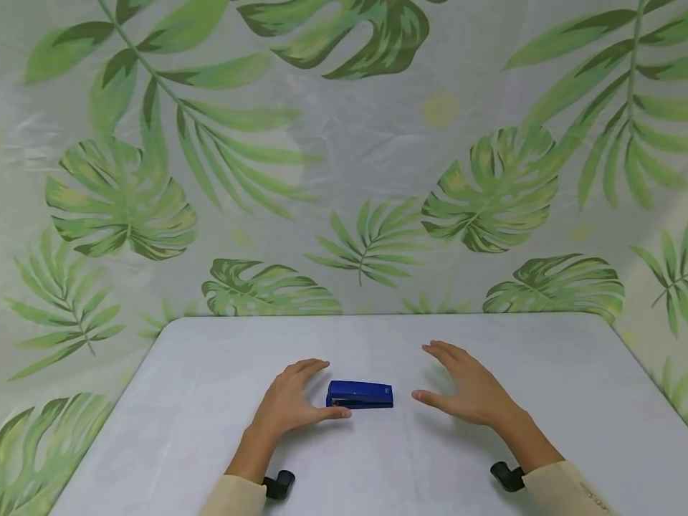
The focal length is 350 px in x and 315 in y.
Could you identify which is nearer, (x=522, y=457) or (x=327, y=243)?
(x=522, y=457)

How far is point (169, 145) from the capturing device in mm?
539

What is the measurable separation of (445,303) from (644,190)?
42.0 cm

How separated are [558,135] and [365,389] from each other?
542mm

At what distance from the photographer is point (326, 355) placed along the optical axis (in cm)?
71.4

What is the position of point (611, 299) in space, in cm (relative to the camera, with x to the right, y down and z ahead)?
(57.9, 9.9, 72.2)

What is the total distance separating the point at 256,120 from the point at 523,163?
16.03 inches

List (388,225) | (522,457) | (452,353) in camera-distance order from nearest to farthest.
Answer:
(522,457) → (452,353) → (388,225)

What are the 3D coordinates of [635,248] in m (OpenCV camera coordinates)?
(0.557, -0.020, 0.636)

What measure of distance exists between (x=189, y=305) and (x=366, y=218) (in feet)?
1.532

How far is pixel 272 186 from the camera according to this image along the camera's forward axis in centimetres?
57.2

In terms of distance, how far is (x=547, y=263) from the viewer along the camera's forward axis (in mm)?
665

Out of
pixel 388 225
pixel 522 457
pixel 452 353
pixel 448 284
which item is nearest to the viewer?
pixel 522 457

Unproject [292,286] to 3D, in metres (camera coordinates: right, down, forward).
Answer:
(-0.108, 0.067, 0.736)

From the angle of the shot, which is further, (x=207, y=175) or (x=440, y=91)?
(x=207, y=175)

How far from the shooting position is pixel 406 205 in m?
0.579

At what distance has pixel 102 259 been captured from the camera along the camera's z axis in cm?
63.0

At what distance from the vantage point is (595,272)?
0.693 metres

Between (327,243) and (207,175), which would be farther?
(327,243)

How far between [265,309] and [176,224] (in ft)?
0.912

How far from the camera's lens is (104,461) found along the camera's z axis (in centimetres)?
56.0

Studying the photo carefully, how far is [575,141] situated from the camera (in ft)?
1.609

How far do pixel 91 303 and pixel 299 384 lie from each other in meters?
0.374
